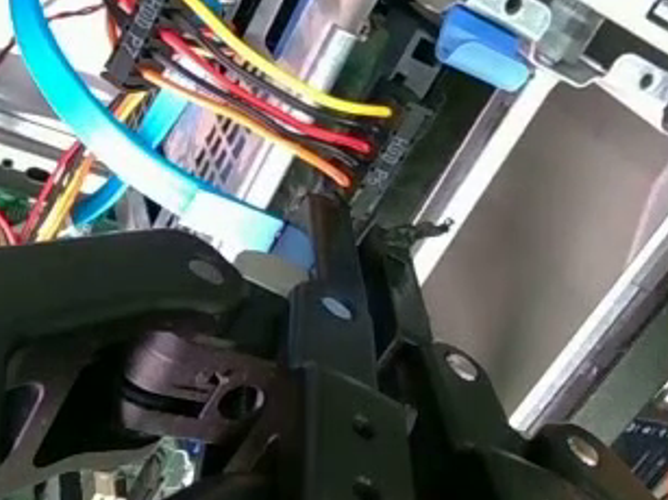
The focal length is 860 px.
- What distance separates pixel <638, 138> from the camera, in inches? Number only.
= 8.7
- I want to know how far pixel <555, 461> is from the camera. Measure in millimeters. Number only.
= 117
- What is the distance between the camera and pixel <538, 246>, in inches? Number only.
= 9.7
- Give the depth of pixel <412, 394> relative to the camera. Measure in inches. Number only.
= 4.8
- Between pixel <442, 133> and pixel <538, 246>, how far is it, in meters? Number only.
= 0.085
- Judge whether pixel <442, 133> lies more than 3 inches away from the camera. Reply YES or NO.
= YES
